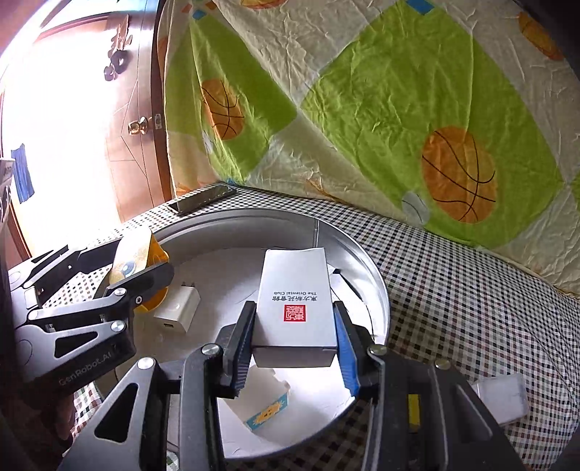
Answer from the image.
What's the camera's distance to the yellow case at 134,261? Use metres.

Looks like 0.13 metres.

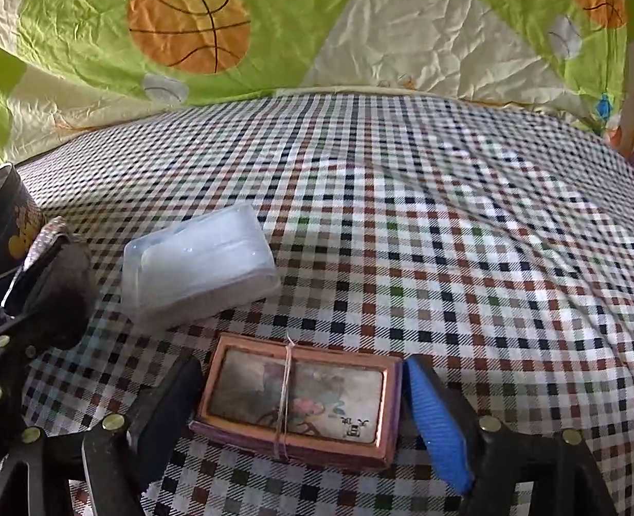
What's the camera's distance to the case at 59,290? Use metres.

Looks like 0.10 metres.

